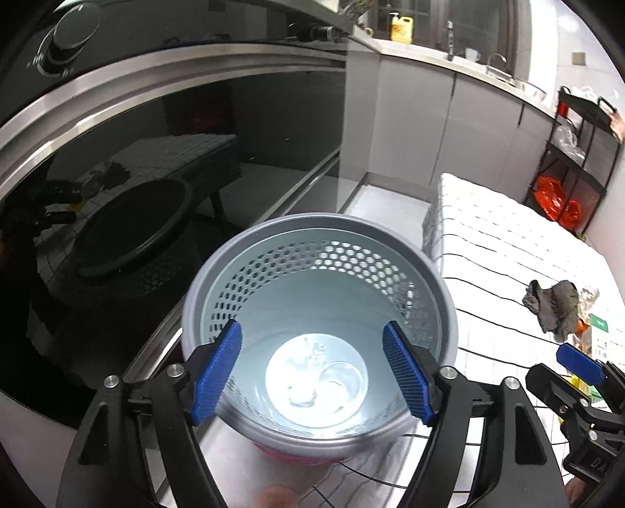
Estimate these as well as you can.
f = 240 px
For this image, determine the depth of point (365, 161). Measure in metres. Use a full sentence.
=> Point (365, 161) lies at roughly 1.09 m from the camera.
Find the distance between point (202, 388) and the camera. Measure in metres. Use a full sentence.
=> From the viewpoint of this photo, point (202, 388) is 0.07 m away.
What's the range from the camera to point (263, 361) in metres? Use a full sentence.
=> Point (263, 361) is at a depth of 0.37 m.
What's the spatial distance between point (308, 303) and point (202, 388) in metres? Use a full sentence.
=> A straight line from point (308, 303) to point (202, 388) would be 0.32 m long.
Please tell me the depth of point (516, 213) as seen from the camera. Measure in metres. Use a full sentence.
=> The distance from the camera to point (516, 213) comes out to 0.39 m.
